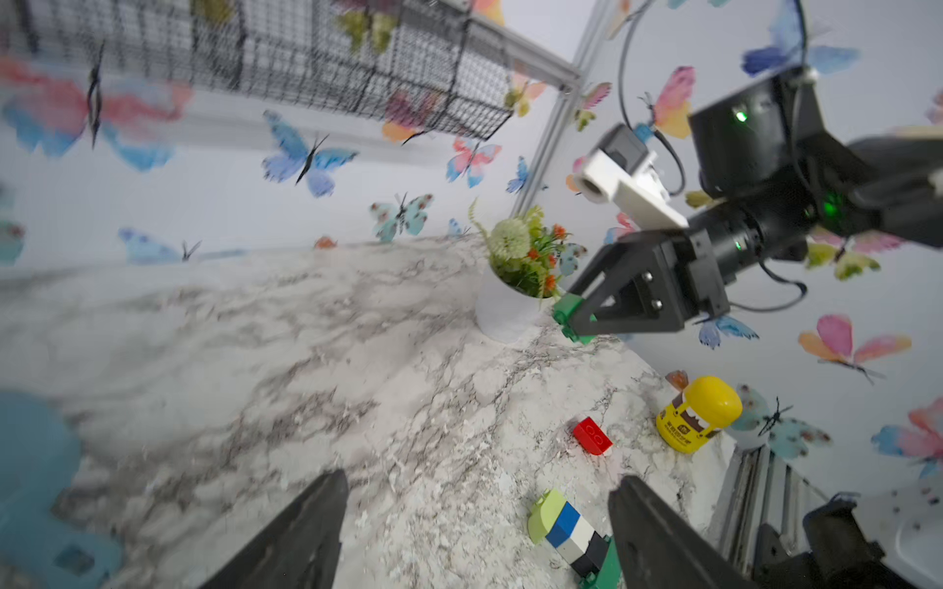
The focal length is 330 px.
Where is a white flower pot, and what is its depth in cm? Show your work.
Location: (506, 309)
Opposite edges: (479, 293), (527, 328)
Span in the image = sqrt((527 - 479)^2 + (328 - 293)^2) = 59 px
Real span: about 9.8 cm
Distance from the camera = focal length * real span / span in the image = 330 * 9.8 / 59 = 54.8 cm
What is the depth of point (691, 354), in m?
0.720
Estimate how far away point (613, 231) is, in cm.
78.2
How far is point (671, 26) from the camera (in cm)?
62.4
